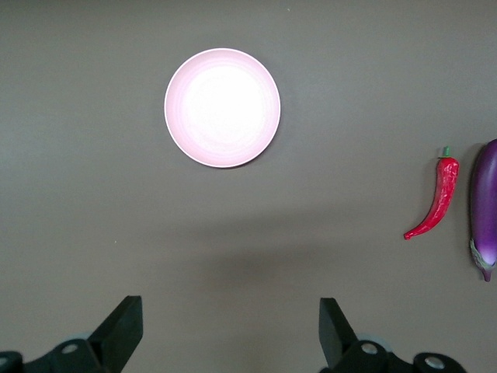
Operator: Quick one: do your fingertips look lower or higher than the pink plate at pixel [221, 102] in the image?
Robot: The fingertips are lower in the image.
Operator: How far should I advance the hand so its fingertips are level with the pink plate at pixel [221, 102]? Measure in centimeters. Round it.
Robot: 37 cm from the fingertips.
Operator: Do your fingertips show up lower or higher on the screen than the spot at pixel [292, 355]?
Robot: In the picture, the fingertips appear higher than the spot at pixel [292, 355].
